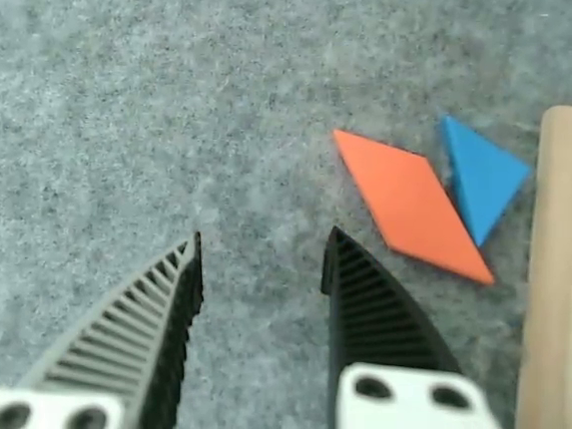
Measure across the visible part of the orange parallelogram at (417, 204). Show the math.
Physical span ≈ 2.6 cm
Edges: (378, 226), (443, 190)
Span in pixels = √((443 − 378)² + (226 − 190)²) = 74 px
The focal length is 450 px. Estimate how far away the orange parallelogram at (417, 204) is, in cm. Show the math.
Depth = focal length × physical span / span in pixels = 450 × 2.6 / 74 = 15.8 cm
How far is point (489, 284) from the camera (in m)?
0.160
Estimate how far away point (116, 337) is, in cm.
9.0
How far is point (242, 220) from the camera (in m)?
0.175
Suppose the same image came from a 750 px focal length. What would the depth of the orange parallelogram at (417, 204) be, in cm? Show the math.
Depth = focal length × physical span / span in pixels = 750 × 2.6 / 74 = 26.4 cm
